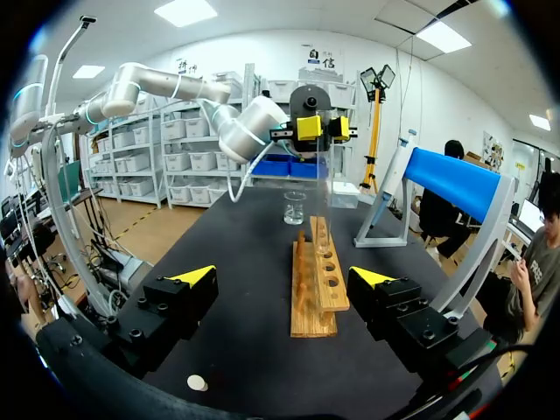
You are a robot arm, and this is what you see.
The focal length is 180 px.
depth at the point at (356, 149): 2.3 m
depth at the point at (169, 199): 2.2 m
depth at the point at (393, 190): 0.3 m
depth at the point at (304, 67): 1.9 m
depth at the point at (302, 66): 1.9 m
depth at the point at (344, 156): 2.3 m
the point at (297, 77) camera distance: 2.0 m
